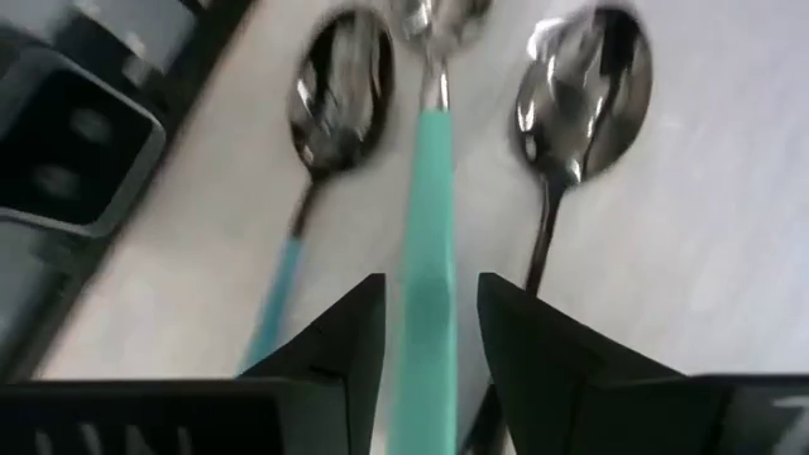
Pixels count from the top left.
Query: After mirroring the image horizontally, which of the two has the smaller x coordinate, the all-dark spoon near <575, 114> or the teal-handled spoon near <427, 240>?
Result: the all-dark spoon
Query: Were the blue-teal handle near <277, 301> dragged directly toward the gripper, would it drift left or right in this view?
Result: right
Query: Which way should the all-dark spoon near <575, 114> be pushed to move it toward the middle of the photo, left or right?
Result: left
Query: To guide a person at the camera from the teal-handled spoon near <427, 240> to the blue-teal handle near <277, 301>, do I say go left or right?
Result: left
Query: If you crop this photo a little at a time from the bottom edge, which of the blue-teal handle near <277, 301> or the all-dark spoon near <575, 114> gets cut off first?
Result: the blue-teal handle
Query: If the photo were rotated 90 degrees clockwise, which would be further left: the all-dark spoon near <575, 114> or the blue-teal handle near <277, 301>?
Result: the blue-teal handle
